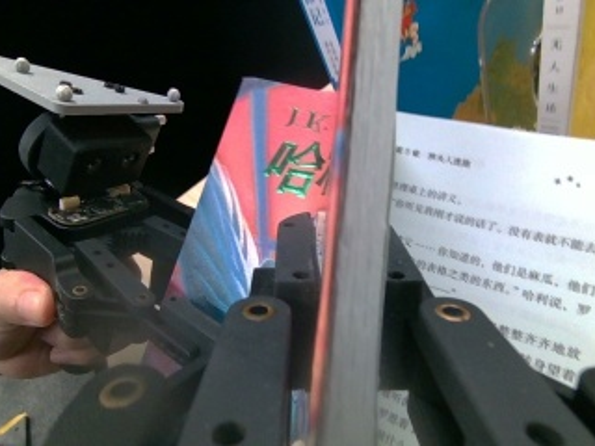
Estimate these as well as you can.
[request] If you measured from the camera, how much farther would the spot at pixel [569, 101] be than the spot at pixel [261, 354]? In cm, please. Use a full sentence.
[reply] In this image, the spot at pixel [569, 101] is behind the spot at pixel [261, 354] by roughly 12.7 cm.
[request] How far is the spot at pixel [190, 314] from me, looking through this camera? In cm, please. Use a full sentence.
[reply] The range from the camera to the spot at pixel [190, 314] is 15.4 cm.
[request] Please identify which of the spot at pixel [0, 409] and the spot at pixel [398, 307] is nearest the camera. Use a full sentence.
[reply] Between the spot at pixel [0, 409] and the spot at pixel [398, 307], the one closer to the camera is the spot at pixel [398, 307].
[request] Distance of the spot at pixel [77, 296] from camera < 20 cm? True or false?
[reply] True.
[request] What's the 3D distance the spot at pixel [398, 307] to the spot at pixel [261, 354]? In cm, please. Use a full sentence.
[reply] A straight line from the spot at pixel [398, 307] to the spot at pixel [261, 354] would be 3.2 cm long.
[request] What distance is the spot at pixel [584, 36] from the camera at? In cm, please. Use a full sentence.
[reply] Judging by eye, the spot at pixel [584, 36] is 16.8 cm from the camera.
